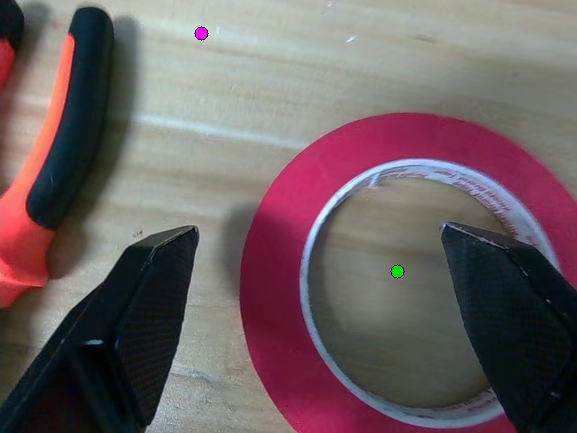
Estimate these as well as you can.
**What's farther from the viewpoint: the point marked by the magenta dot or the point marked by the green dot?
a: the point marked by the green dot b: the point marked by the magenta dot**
b

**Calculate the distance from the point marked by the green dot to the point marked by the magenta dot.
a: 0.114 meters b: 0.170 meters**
a

